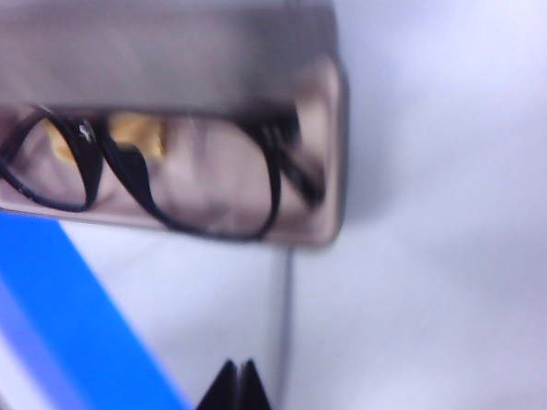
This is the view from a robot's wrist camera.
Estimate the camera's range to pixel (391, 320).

About 15.9 centimeters.

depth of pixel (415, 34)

13.0 centimeters from the camera.

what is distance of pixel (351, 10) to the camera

Roughly 13.4 centimeters from the viewpoint.

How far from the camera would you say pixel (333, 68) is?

About 13.8 centimeters.

